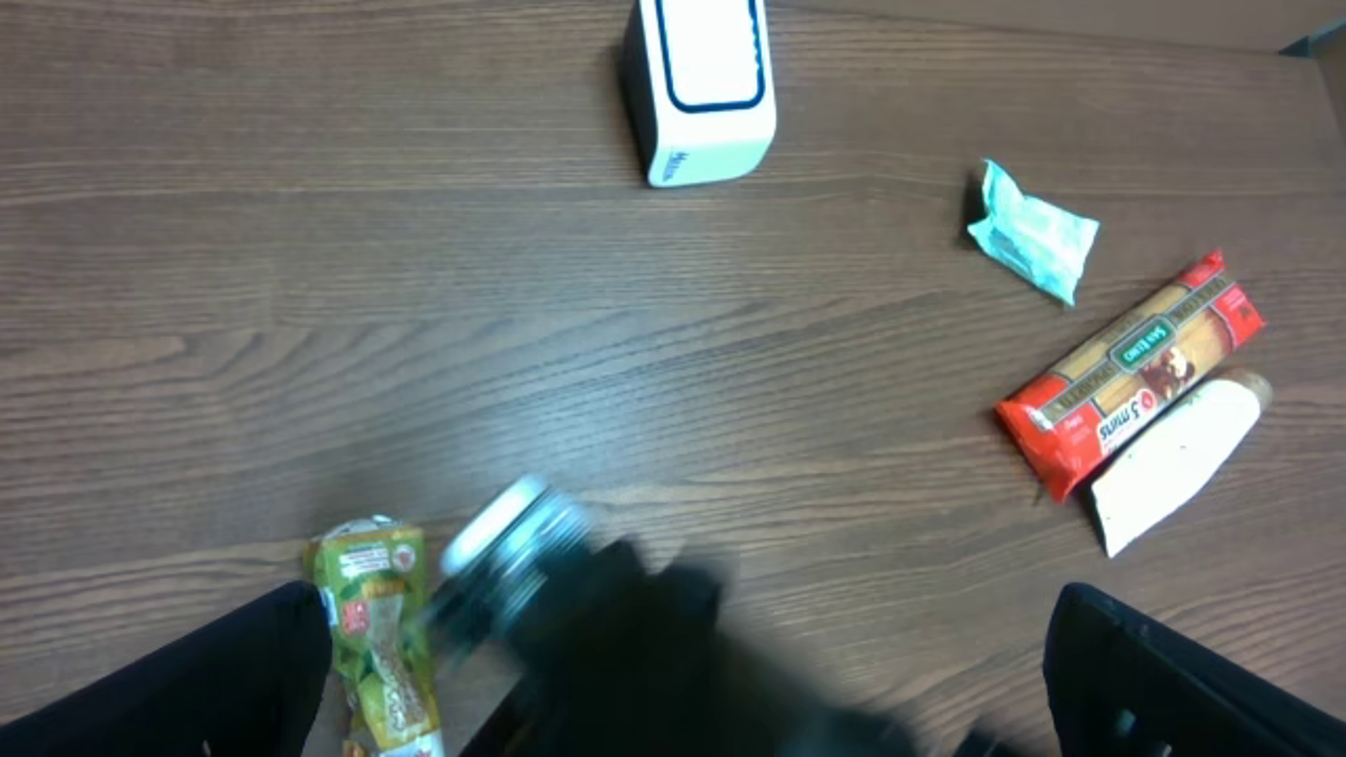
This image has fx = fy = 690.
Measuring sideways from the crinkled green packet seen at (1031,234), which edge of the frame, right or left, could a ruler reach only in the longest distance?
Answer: Left
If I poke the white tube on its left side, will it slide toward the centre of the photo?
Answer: No
